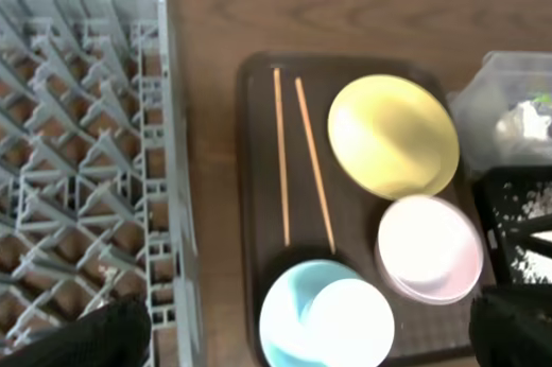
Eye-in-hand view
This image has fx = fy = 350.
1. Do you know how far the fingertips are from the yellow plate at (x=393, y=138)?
approx 40.8 cm
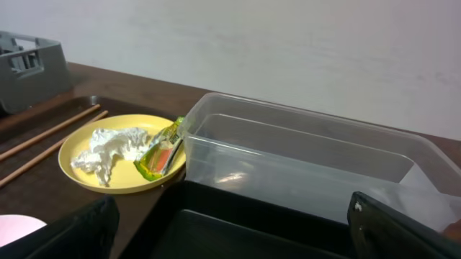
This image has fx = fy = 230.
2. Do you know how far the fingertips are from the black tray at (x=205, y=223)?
approx 19.7 cm
